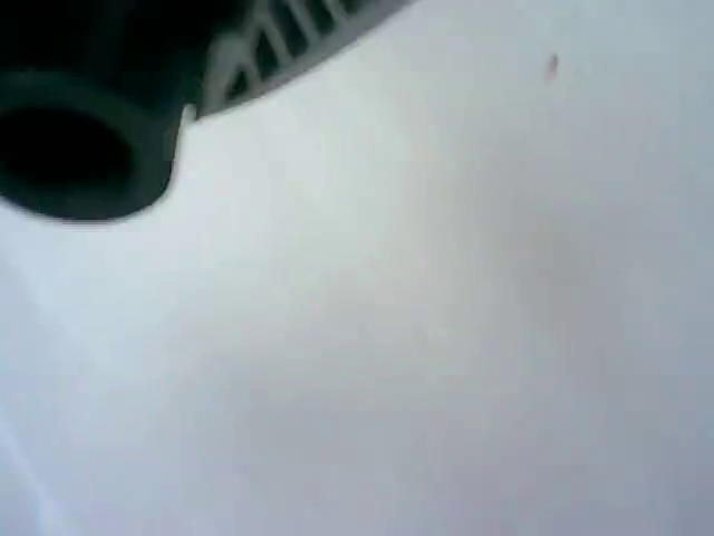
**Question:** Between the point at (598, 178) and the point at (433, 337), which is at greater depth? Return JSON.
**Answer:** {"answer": "point at (433, 337)"}

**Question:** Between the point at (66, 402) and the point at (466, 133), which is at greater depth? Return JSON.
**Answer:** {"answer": "point at (66, 402)"}

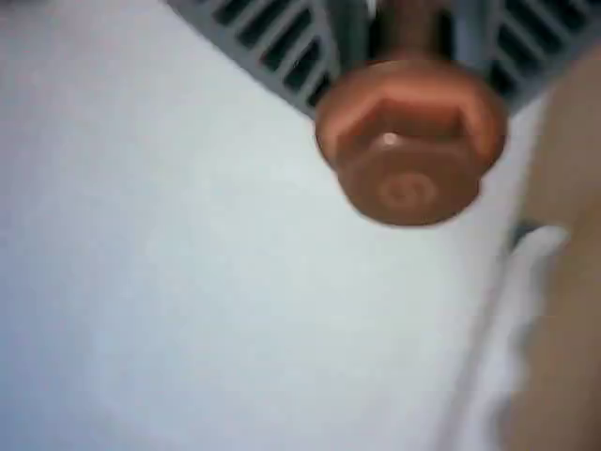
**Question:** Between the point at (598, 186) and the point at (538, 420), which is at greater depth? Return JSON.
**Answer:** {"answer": "point at (538, 420)"}

